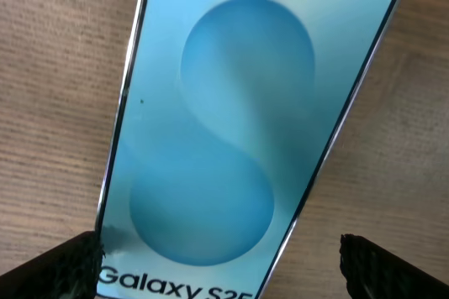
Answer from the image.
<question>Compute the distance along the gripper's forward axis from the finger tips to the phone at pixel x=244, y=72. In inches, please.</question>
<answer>Still 0.6 in.</answer>
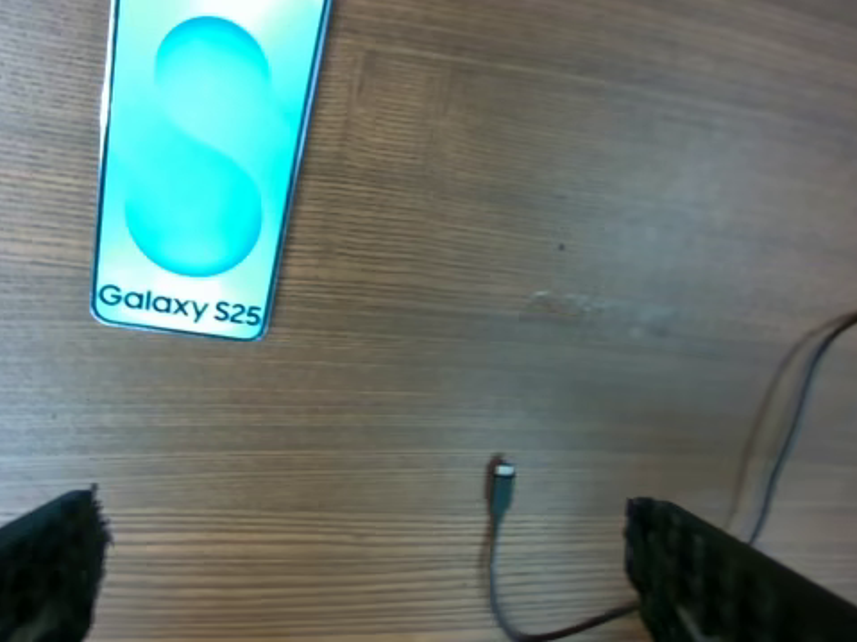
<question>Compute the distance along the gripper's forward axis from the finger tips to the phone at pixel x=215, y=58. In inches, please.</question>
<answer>Still 6.1 in.</answer>
